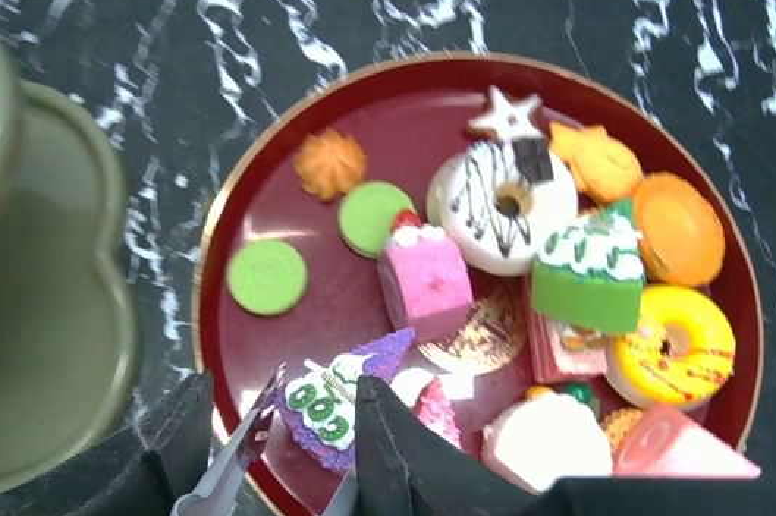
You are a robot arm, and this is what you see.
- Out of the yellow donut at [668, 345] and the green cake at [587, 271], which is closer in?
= green cake
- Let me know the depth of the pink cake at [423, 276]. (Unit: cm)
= 30.4
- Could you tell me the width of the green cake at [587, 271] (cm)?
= 4.7
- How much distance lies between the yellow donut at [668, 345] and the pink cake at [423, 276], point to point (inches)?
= 5.6
